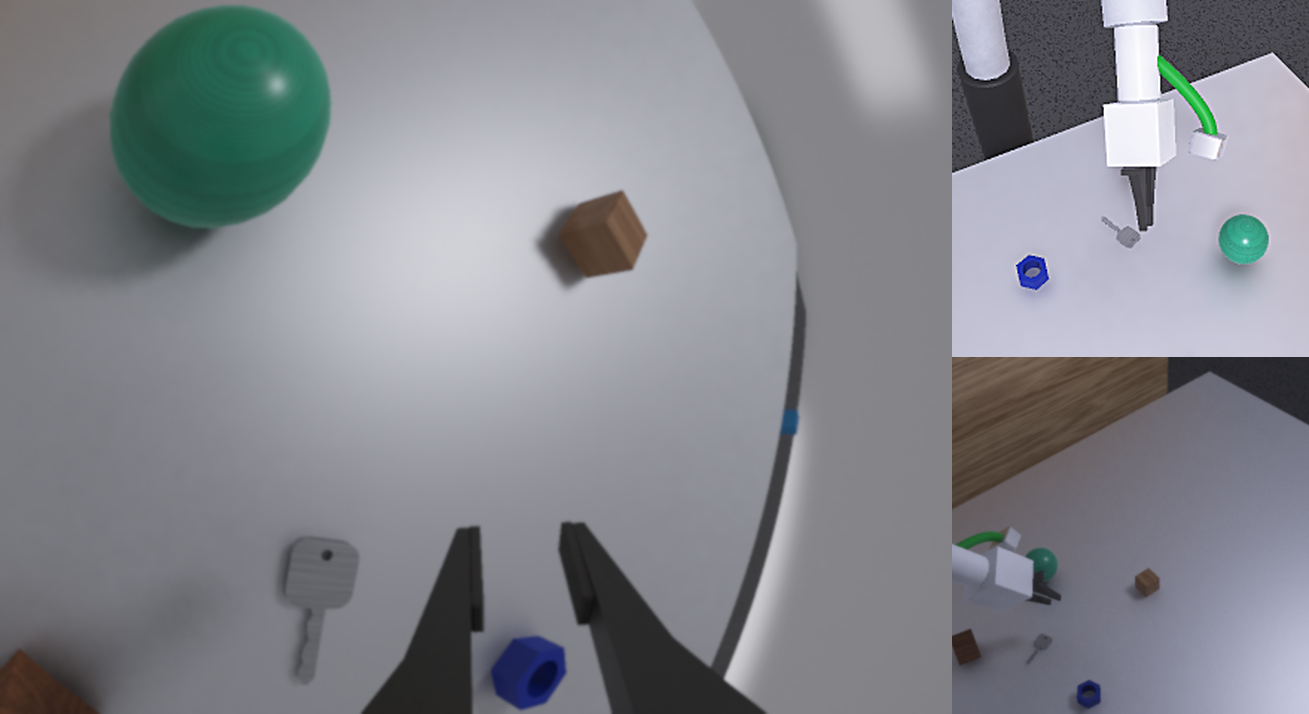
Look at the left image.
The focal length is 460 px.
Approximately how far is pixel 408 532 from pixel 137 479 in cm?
9.2

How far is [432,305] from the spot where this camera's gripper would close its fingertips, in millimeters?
96

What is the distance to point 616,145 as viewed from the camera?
0.841 feet

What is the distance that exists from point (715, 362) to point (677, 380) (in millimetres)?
77

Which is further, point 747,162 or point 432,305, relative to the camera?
point 747,162

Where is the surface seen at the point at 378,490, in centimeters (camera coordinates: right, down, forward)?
(-3.3, 4.5, 14.7)

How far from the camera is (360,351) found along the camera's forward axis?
14.5 centimetres

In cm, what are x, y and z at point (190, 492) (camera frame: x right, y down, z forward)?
(-8.0, 3.8, 10.8)

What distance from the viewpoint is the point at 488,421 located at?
0.589ft

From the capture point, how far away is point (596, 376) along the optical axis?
0.744 ft

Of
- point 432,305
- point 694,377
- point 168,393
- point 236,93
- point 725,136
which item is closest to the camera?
point 236,93

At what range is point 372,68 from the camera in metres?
0.15

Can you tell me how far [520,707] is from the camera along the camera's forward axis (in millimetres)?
164

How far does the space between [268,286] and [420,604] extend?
0.12 meters

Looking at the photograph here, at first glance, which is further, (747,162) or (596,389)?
(747,162)

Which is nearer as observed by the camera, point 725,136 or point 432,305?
point 432,305

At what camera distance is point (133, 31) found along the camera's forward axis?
9.0 centimetres

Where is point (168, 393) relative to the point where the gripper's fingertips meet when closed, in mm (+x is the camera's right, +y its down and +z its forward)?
(-93, -28, 16)

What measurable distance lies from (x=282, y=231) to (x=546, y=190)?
130 millimetres

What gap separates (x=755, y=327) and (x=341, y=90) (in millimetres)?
454

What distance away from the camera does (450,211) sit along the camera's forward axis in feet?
0.56

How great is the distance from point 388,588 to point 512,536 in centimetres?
6.1

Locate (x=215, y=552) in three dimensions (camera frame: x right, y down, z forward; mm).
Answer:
(-76, 57, 111)

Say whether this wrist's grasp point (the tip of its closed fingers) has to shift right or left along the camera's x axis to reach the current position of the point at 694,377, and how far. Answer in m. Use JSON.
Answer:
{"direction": "right", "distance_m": 0.152}

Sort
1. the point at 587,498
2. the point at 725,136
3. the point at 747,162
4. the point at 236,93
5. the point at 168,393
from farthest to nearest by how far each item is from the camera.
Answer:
the point at 747,162, the point at 725,136, the point at 587,498, the point at 168,393, the point at 236,93

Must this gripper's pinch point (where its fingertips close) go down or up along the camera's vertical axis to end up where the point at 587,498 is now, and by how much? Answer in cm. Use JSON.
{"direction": "down", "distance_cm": 3.4}

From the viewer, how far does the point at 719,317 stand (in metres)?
0.35
